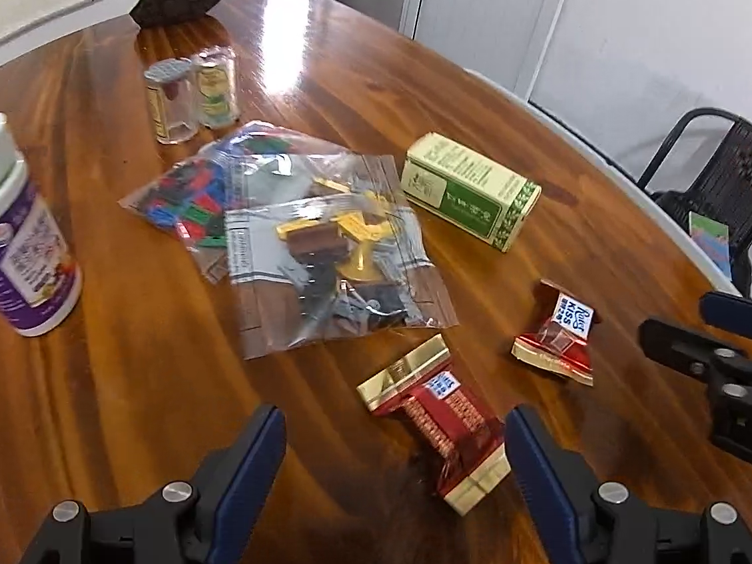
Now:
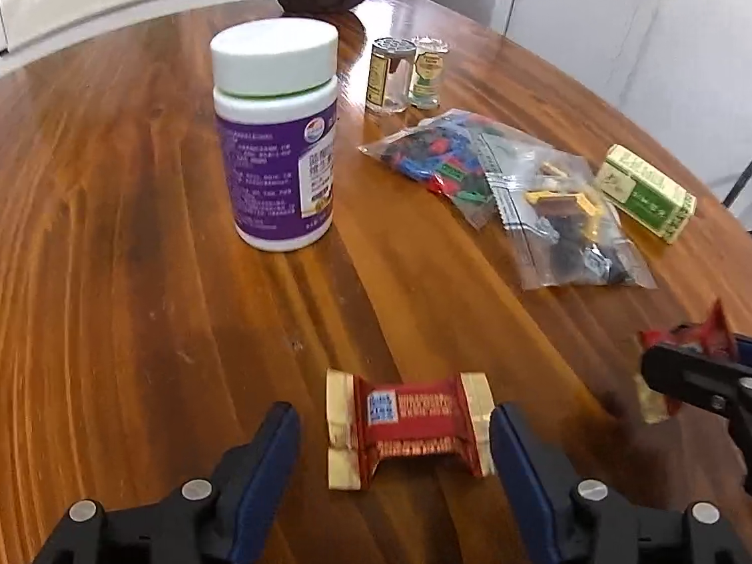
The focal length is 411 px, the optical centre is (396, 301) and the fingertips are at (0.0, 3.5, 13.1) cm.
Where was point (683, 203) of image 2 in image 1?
[515, 199]
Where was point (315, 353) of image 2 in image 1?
[50, 443]
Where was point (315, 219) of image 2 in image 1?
[48, 305]
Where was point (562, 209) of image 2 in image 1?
[322, 241]
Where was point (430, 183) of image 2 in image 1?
[175, 232]
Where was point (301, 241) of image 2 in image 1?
[46, 325]
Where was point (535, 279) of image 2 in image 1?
[259, 346]
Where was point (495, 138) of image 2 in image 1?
[269, 157]
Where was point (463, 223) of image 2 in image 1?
[201, 277]
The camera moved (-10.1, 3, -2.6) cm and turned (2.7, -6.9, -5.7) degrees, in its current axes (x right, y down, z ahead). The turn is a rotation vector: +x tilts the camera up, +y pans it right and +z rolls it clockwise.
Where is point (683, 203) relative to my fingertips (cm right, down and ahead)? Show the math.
In image 1: (515, 199)
Lens distortion: too large to triangulate
Depth by eye ≈ 21.5 cm
Right of the camera ≈ 18.9 cm
Down from the camera ≈ -6.4 cm
From the fingertips = (right, down, depth) − fingertips = (18.9, -6.4, 21.5) − (0.0, 3.5, 13.1) = (18.9, -9.9, 8.4) cm
Between the fingers? no
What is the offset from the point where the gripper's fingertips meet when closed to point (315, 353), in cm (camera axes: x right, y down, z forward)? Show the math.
In image 1: (50, 443)
Lens distortion: too large to triangulate
Depth by eye ≈ 15.5 cm
Right of the camera = (x − centre x) × depth / focal length = (315 − 396) × 15.5 / 411 = -3.1 cm
Down from the camera = (y − centre y) × depth / focal length = (353 − 301) × 15.5 / 411 = 2.0 cm
From the fingertips = (right, down, depth) − fingertips = (-3.1, 2.0, 15.5) − (0.0, 3.5, 13.1) = (-3.1, -1.5, 2.4) cm
Between the fingers? no
